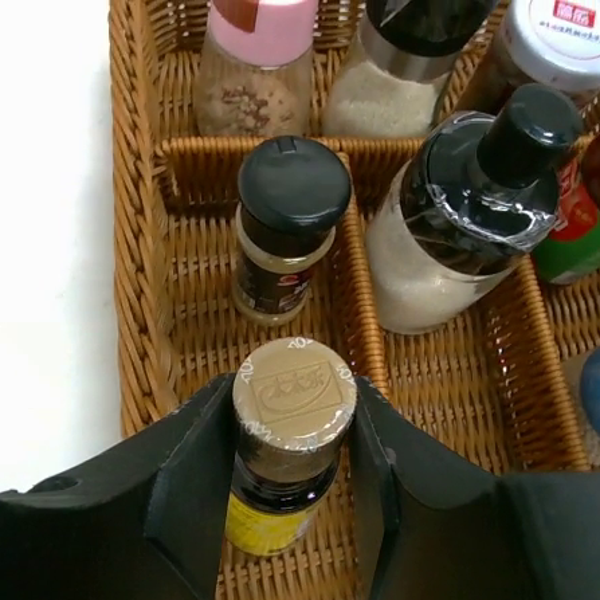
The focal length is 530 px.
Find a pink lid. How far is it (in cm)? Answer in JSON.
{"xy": [262, 32], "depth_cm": 21.7}
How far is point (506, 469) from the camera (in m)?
0.271
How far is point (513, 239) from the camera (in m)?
0.187
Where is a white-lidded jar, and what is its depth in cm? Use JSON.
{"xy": [254, 83], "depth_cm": 24.4}
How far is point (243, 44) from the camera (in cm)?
22.5
